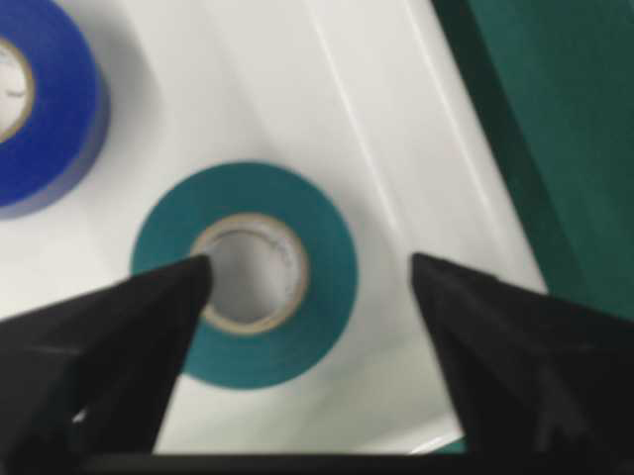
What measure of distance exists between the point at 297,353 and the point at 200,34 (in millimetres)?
118

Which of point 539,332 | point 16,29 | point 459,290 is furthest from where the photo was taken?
point 16,29

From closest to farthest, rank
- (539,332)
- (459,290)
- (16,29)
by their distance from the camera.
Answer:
(539,332)
(459,290)
(16,29)

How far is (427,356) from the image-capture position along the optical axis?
22.7 centimetres

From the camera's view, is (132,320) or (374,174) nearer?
(132,320)

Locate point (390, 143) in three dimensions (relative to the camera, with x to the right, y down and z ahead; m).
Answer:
(0.027, -0.036, 0.226)

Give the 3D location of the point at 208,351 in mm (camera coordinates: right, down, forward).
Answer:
(-32, 32, 200)

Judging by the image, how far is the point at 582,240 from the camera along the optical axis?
0.804 feet

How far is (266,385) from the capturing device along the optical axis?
0.20m

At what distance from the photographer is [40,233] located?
0.21 metres

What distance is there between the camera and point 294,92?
0.23 m

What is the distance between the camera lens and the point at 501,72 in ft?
0.82

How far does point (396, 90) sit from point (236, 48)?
6.0cm

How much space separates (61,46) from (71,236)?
6.1cm

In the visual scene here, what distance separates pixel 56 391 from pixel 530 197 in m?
0.20

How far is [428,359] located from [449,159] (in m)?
0.07

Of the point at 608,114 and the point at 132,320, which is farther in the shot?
the point at 608,114

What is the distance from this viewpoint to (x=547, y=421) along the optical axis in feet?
0.28

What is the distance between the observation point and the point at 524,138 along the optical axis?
24.7 cm

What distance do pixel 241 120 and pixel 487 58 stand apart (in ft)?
0.33

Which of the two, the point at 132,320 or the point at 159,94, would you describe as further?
the point at 159,94

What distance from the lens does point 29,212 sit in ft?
0.69

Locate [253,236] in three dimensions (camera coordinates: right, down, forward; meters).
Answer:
(-0.020, -0.004, 0.219)
